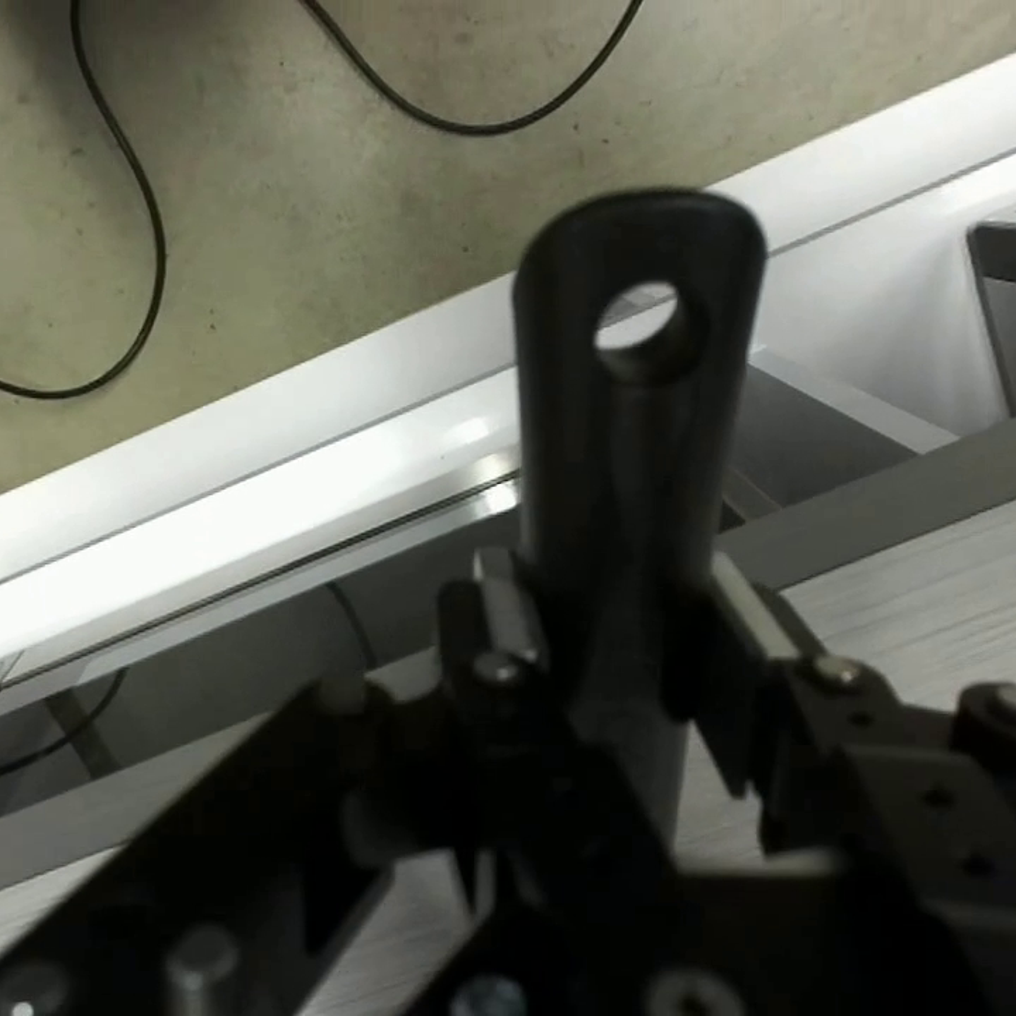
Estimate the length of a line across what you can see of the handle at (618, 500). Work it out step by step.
Physical span ≈ 2.7 cm
Edges: (523, 485), (718, 516)
Apparent span = √((718 − 523)² + (516 − 485)²) = 197 px
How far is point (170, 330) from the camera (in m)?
1.183
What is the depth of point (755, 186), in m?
1.002
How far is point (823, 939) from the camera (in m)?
0.088
